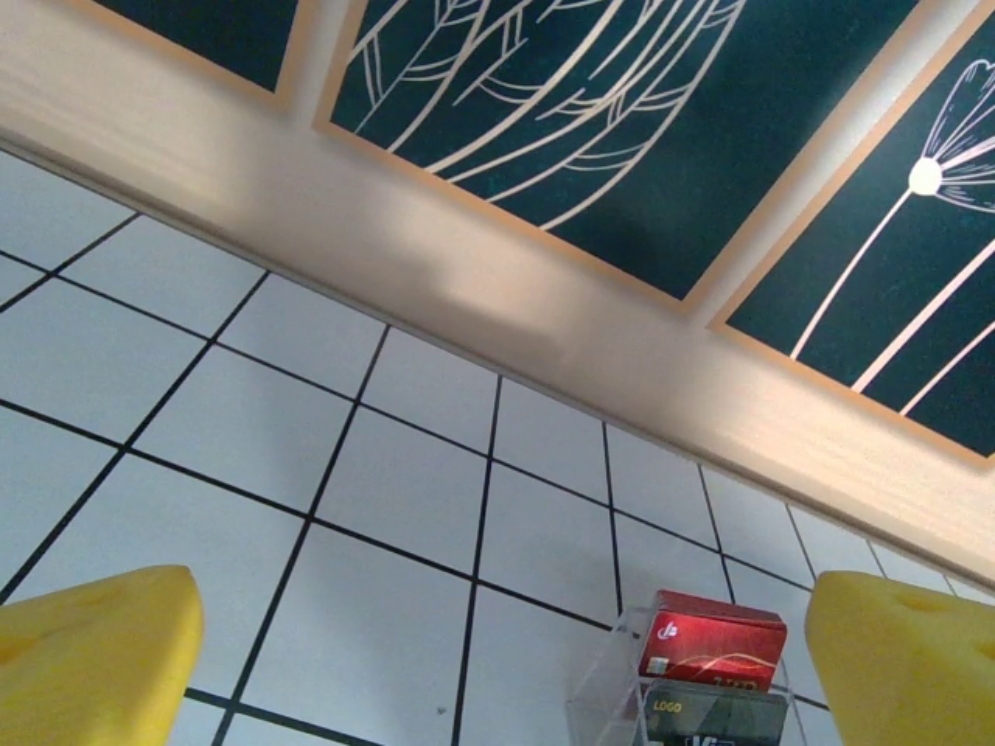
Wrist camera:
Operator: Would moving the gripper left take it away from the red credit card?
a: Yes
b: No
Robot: a
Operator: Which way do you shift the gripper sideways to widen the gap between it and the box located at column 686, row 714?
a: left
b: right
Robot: a
